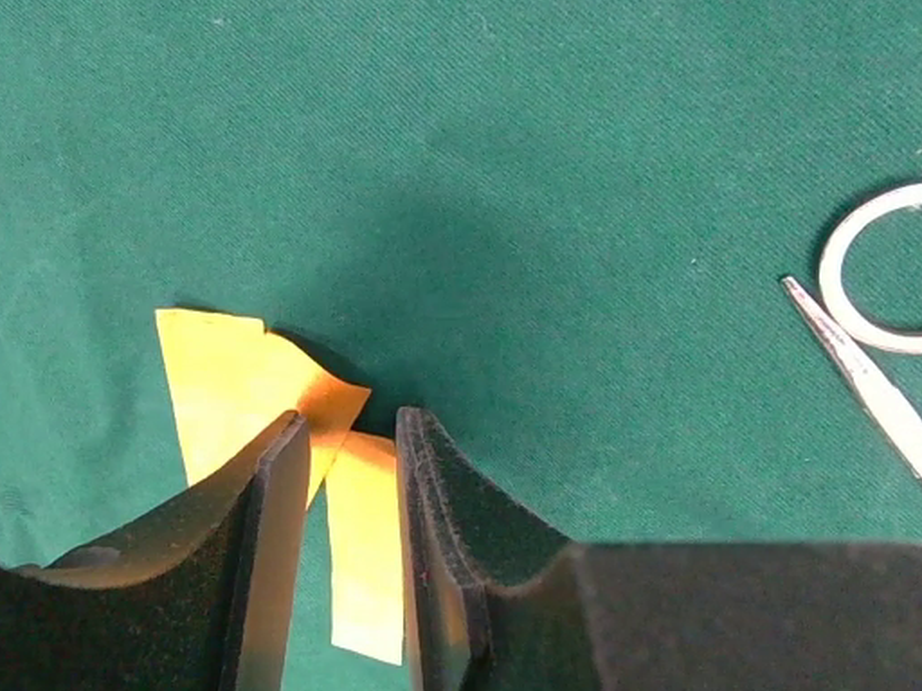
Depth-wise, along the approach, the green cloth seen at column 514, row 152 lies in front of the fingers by 1.6cm.
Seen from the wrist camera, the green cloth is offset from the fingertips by 2.8cm right.
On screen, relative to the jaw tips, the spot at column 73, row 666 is lower.
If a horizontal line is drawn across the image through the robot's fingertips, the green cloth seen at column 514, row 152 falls above it.
